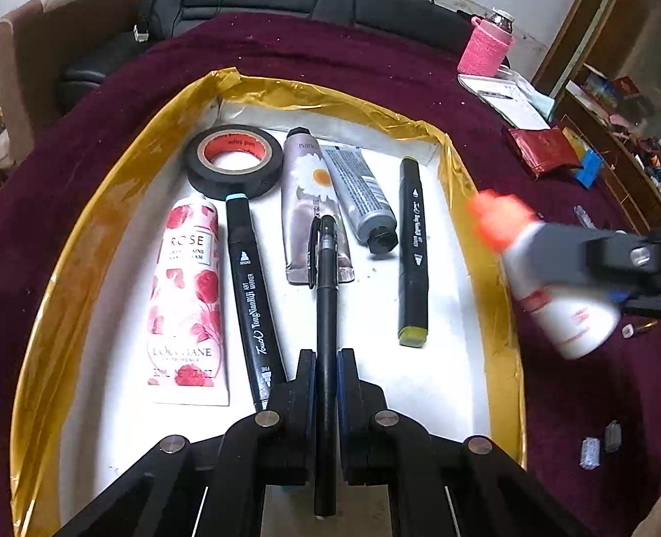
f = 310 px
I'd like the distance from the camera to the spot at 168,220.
Approximately 13.6 cm
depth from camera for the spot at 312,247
Approximately 15.0 cm
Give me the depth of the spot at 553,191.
Approximately 31.4 cm
